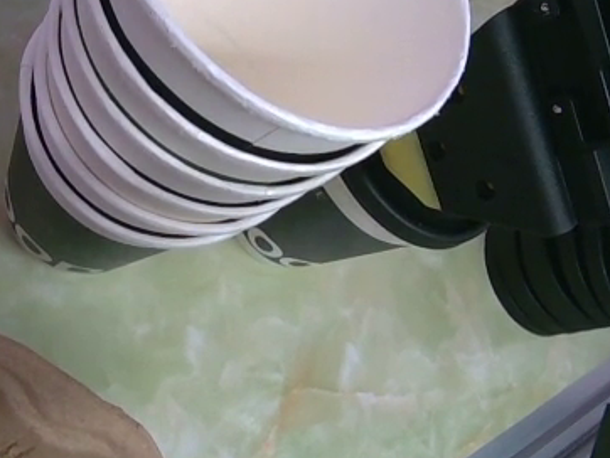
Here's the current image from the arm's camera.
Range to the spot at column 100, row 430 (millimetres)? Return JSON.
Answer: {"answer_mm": 196}
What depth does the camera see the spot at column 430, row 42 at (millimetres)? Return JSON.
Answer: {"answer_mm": 160}
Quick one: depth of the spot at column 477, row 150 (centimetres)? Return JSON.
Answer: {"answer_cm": 18.5}
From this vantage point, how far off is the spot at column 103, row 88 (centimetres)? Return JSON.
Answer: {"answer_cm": 13.7}
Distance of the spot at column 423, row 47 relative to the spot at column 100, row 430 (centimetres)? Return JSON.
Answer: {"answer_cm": 14.1}
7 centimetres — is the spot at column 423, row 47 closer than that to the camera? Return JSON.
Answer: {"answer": false}
